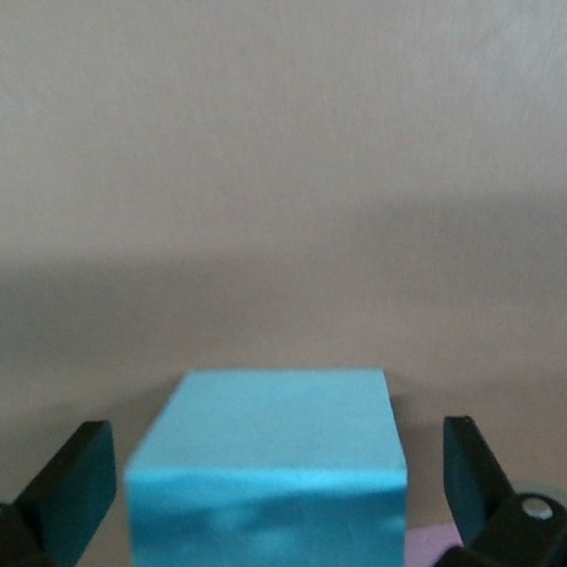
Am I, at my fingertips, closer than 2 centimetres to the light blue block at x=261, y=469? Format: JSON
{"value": false}
